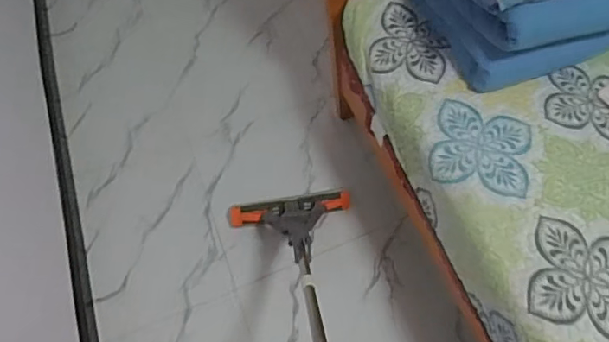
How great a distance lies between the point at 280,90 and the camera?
1.812 m

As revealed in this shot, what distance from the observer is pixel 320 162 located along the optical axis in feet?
5.368

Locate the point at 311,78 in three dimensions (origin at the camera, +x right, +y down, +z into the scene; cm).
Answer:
(3.2, -32.4, 183.2)

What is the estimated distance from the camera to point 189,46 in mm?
1933

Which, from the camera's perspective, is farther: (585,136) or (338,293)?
(338,293)

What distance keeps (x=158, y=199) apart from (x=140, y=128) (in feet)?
0.882

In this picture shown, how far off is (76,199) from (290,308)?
0.676 meters

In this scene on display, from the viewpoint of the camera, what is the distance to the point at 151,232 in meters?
1.555

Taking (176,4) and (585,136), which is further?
(176,4)

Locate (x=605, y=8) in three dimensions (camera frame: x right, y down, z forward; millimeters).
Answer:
(610, -332, 956)

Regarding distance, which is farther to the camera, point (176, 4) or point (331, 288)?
point (176, 4)

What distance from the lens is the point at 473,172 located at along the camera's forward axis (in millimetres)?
986

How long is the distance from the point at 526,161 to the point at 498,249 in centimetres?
20.6

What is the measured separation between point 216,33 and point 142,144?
52.8 cm

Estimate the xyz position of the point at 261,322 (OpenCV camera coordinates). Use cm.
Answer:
(-9.8, 38.1, 139.3)

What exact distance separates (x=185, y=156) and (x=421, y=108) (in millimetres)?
850

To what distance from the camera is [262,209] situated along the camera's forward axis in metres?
1.511

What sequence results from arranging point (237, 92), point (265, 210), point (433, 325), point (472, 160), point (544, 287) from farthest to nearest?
point (237, 92), point (265, 210), point (433, 325), point (472, 160), point (544, 287)

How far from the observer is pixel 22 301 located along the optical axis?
4.038ft

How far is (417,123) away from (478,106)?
0.452ft

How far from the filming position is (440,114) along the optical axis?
1064 millimetres

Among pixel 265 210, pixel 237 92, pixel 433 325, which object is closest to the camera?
pixel 433 325

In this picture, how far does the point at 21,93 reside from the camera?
61.41 inches
